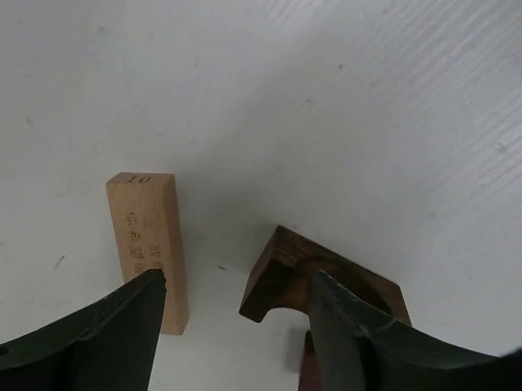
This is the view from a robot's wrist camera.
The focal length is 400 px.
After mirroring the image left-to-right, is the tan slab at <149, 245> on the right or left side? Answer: right
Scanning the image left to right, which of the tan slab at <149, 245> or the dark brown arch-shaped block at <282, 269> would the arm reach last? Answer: the dark brown arch-shaped block
